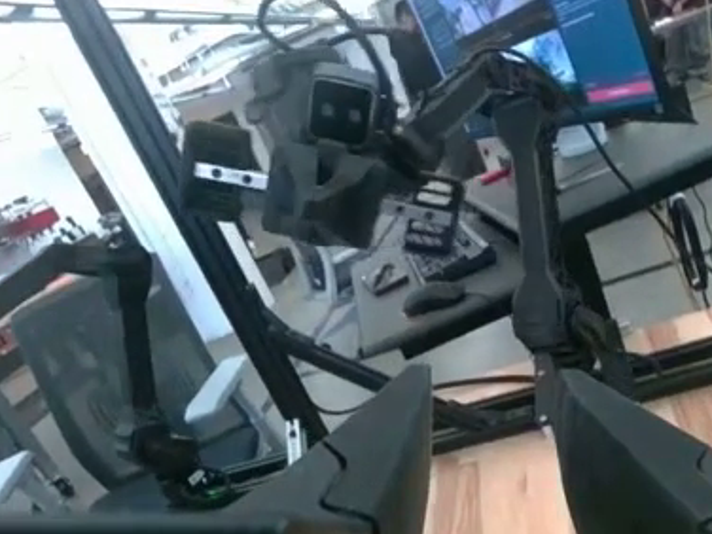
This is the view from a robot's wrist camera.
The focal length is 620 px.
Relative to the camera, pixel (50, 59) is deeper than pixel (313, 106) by 355.0 cm.
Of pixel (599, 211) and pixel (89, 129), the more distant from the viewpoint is pixel (89, 129).
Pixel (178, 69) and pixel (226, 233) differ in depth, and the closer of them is pixel (226, 233).
